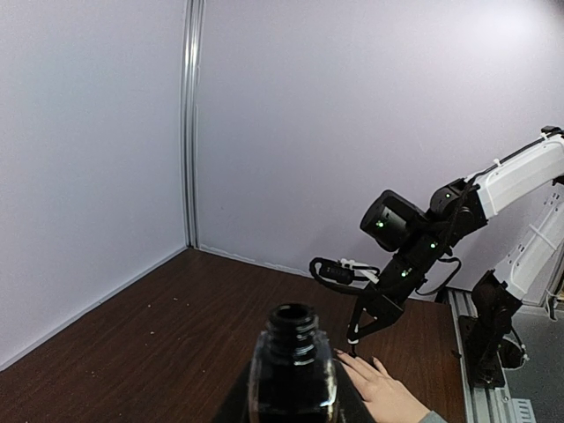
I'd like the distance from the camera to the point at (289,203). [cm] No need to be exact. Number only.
73
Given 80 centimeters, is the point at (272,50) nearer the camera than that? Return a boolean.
True
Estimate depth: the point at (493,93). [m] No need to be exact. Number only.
0.50
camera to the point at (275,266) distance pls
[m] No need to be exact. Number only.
0.80
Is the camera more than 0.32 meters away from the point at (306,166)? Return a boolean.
True
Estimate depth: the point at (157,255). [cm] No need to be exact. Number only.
74
